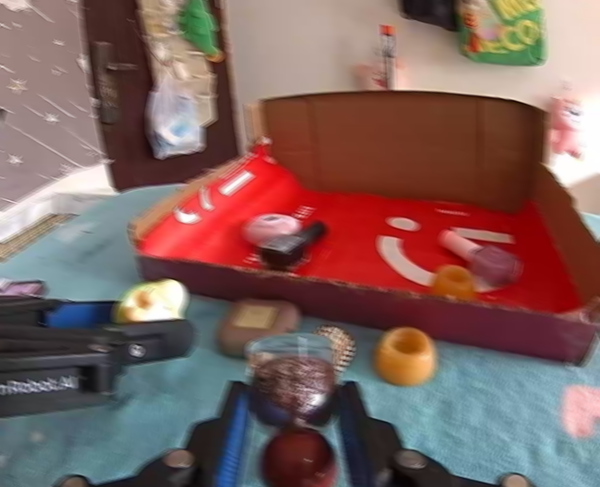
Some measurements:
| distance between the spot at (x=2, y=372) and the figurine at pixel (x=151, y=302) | 90 mm |
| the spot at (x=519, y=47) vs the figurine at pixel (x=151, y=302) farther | the spot at (x=519, y=47) |
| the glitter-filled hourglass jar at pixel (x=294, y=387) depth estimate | 101 mm |
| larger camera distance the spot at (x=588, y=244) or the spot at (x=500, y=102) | the spot at (x=500, y=102) |
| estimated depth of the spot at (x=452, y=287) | 238 mm |
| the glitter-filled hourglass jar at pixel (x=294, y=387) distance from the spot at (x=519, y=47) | 1374 mm |
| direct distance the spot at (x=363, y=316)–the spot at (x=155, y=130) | 1058 mm |
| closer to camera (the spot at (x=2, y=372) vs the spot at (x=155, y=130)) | the spot at (x=2, y=372) |
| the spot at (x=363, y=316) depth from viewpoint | 227 mm |
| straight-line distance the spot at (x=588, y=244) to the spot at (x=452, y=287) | 107 mm |
